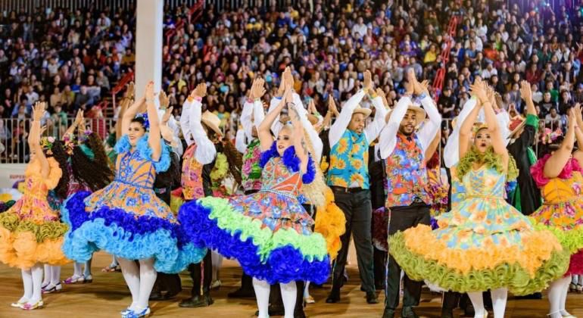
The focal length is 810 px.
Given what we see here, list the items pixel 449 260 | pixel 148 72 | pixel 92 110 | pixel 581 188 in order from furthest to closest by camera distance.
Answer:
pixel 92 110, pixel 148 72, pixel 581 188, pixel 449 260

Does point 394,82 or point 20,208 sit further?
point 394,82

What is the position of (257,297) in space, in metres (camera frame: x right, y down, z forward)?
(-0.26, 1.05, 6.20)

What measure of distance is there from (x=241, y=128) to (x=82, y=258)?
3.26 meters

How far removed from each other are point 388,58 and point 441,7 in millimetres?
2545

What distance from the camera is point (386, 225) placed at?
7887 millimetres

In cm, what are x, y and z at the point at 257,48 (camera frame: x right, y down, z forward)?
(-74, -237, 1752)

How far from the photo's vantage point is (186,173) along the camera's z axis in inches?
296

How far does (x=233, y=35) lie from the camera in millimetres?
18203

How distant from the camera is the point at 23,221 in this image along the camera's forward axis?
7.13 m

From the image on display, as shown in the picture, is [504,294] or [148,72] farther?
[148,72]

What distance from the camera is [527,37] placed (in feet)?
55.2

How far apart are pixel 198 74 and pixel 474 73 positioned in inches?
221

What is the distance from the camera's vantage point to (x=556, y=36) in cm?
1697

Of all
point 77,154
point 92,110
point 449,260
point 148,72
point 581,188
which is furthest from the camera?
point 92,110

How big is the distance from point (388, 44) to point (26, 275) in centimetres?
1122

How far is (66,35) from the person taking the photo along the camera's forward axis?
1928 centimetres

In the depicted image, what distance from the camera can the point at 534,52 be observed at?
16219 mm

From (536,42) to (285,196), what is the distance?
39.2ft

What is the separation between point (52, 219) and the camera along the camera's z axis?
7.25m

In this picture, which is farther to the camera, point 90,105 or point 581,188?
point 90,105

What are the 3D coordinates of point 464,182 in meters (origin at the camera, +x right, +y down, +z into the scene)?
(1.27, 0.18, 5.98)

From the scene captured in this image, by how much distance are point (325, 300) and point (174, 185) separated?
1.93m
